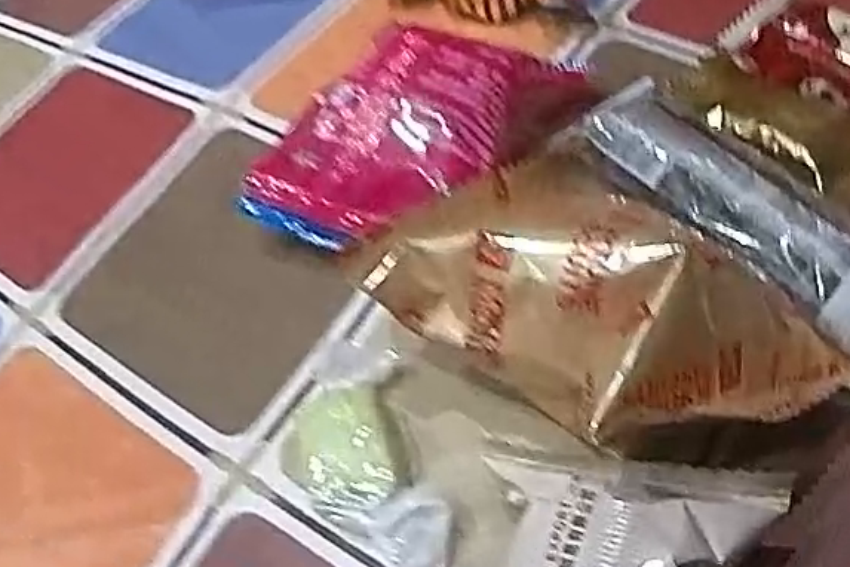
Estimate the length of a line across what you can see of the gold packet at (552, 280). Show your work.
True span ≈ 6.9 cm
Endpoints: (435, 201), (759, 420)
Span in pixels = √((759 − 435)² + (420 − 201)²) = 391 px
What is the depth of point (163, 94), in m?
0.238
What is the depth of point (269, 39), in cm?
24.6
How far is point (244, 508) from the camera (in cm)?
16.8
